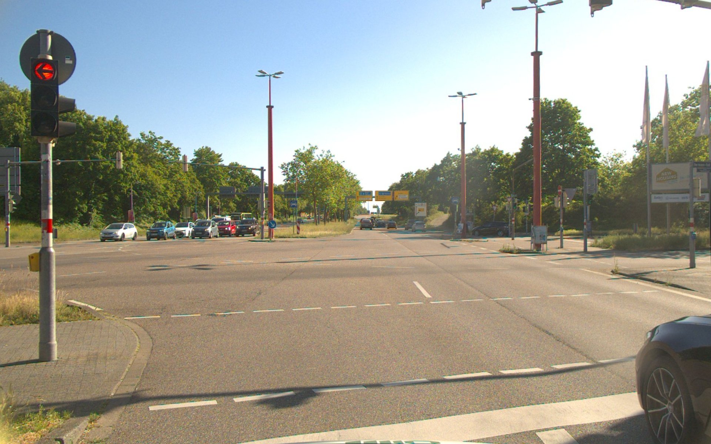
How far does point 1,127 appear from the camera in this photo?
75987mm

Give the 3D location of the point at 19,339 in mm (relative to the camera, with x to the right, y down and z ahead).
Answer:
(-4537, 1532, 7925)

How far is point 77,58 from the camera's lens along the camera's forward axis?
6860 mm

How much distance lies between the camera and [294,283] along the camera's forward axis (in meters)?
14.6

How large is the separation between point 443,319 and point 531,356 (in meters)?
2.65

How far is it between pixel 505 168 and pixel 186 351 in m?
68.5

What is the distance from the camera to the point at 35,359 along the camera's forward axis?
22.0ft

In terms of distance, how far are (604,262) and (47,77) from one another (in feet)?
66.4

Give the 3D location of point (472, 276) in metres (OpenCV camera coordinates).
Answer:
(3.11, 1.56, 16.69)

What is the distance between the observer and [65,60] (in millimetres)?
6769

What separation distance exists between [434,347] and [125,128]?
2716 inches

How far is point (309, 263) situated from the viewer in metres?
21.0

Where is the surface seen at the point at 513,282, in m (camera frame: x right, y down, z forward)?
(3.91, 1.56, 15.30)

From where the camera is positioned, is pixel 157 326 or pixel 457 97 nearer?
pixel 157 326

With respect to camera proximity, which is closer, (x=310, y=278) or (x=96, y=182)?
(x=310, y=278)

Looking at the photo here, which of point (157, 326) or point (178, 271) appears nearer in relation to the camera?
point (157, 326)

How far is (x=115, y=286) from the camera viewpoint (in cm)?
1377

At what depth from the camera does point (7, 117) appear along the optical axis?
74.3m

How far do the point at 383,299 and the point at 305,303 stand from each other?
163 cm

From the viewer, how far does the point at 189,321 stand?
30.8 ft

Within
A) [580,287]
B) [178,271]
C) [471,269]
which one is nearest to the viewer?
[580,287]

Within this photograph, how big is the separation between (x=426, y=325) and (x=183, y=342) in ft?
11.5

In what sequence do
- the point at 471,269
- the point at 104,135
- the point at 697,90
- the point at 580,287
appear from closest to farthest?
the point at 580,287 < the point at 471,269 < the point at 697,90 < the point at 104,135
